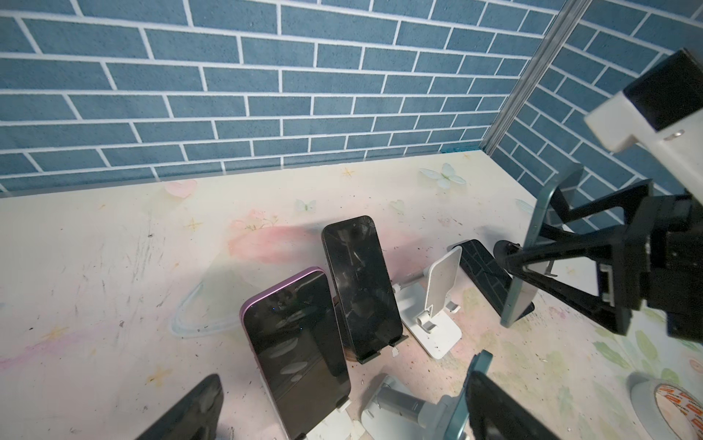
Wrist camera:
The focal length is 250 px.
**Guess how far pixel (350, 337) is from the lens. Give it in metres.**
Depth: 0.280 metres.

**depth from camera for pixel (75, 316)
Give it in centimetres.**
I'd say 30.7 centimetres.

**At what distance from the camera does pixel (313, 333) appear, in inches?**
I'd say 8.2 inches.

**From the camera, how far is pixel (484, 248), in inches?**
Estimated at 19.0 inches.

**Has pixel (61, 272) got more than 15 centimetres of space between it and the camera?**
Yes.

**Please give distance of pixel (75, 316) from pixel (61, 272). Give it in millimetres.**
My estimate is 76 millimetres.

